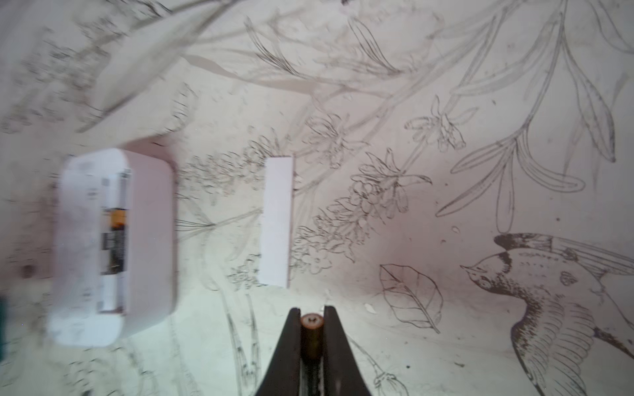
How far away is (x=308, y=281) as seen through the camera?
16.9 centimetres

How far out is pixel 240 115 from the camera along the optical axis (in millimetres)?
203

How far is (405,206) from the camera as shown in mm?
157

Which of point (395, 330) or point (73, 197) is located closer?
point (395, 330)

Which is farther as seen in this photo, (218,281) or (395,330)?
(218,281)

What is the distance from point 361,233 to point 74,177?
237 millimetres

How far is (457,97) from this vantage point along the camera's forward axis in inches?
6.17

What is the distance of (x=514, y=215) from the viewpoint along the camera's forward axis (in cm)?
14.0

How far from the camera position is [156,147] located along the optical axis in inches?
8.88

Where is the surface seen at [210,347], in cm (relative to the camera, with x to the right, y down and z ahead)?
(-8.4, 11.9, 18.4)

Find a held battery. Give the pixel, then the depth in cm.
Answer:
[311, 337], 7.8 cm

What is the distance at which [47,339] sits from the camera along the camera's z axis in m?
0.23

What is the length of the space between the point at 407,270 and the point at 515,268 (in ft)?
0.20

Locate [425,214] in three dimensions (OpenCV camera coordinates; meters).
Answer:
(0.078, 0.013, 0.153)

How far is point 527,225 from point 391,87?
0.404 feet

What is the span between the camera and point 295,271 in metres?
0.17

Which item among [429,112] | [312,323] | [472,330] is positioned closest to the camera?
[312,323]

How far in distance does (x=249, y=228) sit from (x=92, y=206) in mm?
122
